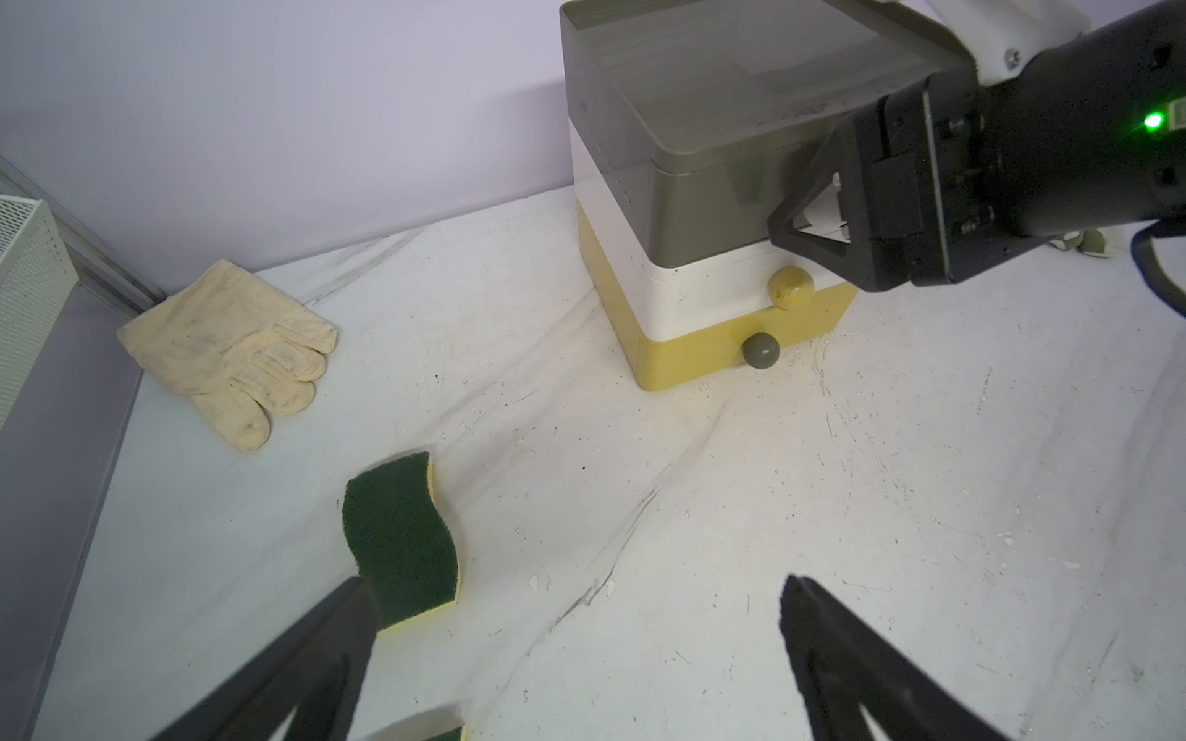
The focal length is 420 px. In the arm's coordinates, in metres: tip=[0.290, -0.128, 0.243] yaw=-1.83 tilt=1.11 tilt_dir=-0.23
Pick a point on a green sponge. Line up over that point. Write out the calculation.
Green sponge: at (397, 533)
Going straight down, the gripper lands at: (608, 660)
Error right in the image ≈ -0.152 m
Error up in the image ≈ 0.073 m
Image right, in the arm's axes = (cos(yaw), sin(yaw)) = (cos(-1.83), sin(-1.83)) = (-0.256, -0.967)
Image up, in the arm's axes = (-sin(yaw), cos(yaw)) = (0.967, -0.256)
Move = error right · image right + error up · image up = -0.152 · (-0.256, -0.967) + 0.073 · (0.967, -0.256) = (0.110, 0.128) m
Target = tip + move = (0.290, -0.128) + (0.110, 0.128) = (0.400, 0.000) m
Length of the move = √(0.110² + 0.128²) = 0.169 m
Lined up before the move (within 0.02 m)? 0.169 ≥ 0.02, so no
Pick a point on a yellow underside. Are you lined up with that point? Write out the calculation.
Yellow underside: at (673, 361)
Going straight down, the gripper lands at: (608, 660)
Error right in the image ≈ 0.062 m
Error up in the image ≈ 0.187 m
Image right, in the arm's axes = (cos(yaw), sin(yaw)) = (cos(-1.83), sin(-1.83)) = (-0.256, -0.967)
Image up, in the arm's axes = (-sin(yaw), cos(yaw)) = (0.967, -0.256)
Move = error right · image right + error up · image up = 0.062 · (-0.256, -0.967) + 0.187 · (0.967, -0.256) = (0.165, -0.108) m
Target = tip + move = (0.290, -0.128) + (0.165, -0.108) = (0.455, -0.236) m
Length of the move = √(0.165² + (-0.108)²) = 0.197 m
Lined up (within 0.02 m)? 0.197 ≥ 0.02, so no
